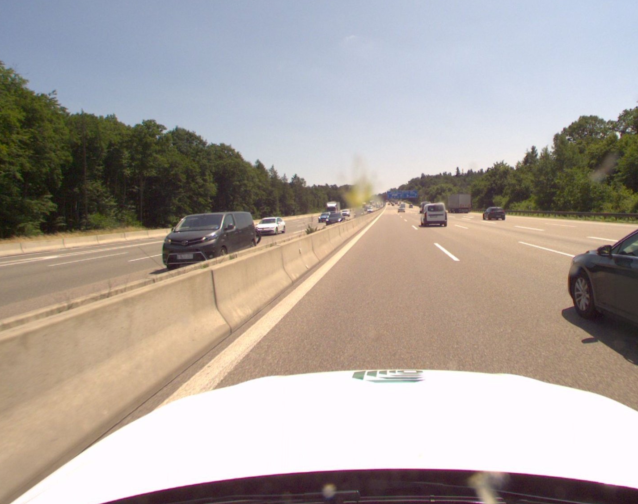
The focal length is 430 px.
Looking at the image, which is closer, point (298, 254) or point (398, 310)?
point (398, 310)

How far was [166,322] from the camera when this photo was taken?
4642 millimetres

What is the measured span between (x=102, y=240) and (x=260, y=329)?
3980cm

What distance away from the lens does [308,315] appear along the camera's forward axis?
6443 millimetres

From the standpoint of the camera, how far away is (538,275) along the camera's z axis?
8.94 metres

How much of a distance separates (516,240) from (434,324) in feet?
46.0

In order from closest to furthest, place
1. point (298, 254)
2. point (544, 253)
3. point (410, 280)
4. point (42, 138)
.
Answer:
point (410, 280), point (298, 254), point (544, 253), point (42, 138)

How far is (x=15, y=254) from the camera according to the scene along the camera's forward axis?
33131 mm

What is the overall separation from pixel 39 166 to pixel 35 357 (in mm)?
75954

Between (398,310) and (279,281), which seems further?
(279,281)

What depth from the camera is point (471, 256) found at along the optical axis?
41.8ft

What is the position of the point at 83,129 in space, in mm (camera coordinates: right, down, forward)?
(-41483, -22230, 83511)

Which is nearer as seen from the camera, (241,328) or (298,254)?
(241,328)

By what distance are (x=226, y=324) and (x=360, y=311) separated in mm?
1905

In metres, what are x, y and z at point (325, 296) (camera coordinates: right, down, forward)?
(0.19, 0.75, 7.79)

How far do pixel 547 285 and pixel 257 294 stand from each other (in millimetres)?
5276

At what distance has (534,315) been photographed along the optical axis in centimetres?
575

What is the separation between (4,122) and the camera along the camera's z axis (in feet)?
186

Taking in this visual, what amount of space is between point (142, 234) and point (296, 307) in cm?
4331

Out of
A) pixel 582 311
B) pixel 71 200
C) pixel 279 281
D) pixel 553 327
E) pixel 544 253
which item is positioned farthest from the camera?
pixel 71 200

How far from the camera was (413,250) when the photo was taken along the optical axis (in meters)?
15.0

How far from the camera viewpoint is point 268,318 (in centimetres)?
640

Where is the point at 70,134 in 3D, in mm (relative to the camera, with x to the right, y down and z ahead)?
(-39151, -19040, 74948)
